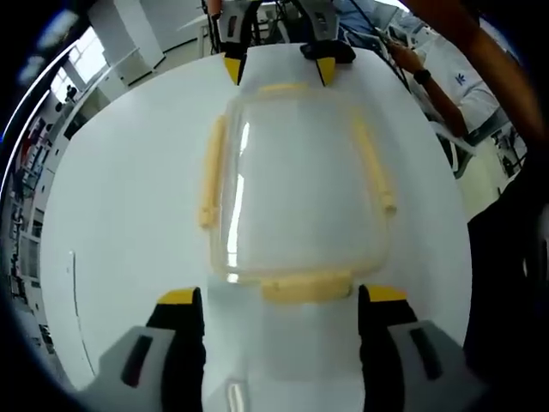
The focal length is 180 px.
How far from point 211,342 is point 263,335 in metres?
0.046

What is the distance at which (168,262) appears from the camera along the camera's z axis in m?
0.134

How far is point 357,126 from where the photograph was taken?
6.46 inches

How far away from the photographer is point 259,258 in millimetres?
129

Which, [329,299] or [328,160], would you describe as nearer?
[329,299]

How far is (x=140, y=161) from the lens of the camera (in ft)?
0.591

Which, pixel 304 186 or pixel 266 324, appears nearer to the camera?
pixel 266 324

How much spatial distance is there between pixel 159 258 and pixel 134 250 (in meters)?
0.041

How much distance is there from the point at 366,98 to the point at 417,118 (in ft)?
0.254

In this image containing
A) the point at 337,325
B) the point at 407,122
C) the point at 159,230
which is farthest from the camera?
the point at 407,122

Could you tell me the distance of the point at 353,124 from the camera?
0.544ft

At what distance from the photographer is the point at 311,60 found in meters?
0.225

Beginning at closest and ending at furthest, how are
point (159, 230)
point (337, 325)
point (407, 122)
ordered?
point (337, 325)
point (159, 230)
point (407, 122)

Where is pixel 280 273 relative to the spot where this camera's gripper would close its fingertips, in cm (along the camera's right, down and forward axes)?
(0.3, -0.2, 0.0)

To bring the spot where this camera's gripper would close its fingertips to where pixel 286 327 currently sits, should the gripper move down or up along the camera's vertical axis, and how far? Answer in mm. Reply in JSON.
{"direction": "down", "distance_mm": 38}

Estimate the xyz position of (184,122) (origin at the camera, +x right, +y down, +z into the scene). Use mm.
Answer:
(-123, -108, 193)

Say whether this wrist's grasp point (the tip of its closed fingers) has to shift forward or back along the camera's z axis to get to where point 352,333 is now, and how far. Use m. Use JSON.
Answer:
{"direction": "back", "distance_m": 0.022}

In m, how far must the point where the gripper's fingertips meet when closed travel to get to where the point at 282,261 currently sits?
0.012

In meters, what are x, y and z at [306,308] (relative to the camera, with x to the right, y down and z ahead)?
(0.020, 0.073, 0.114)

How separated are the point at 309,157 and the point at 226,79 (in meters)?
0.196

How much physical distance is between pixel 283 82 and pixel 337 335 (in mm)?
280

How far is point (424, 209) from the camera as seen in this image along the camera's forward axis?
0.422 feet

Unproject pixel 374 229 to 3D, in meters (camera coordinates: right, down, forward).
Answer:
(0.075, 0.019, 0.128)

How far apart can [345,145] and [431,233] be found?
118 millimetres

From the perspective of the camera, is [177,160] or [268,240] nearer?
[268,240]

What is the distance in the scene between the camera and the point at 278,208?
141 mm

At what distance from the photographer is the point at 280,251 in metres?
0.130
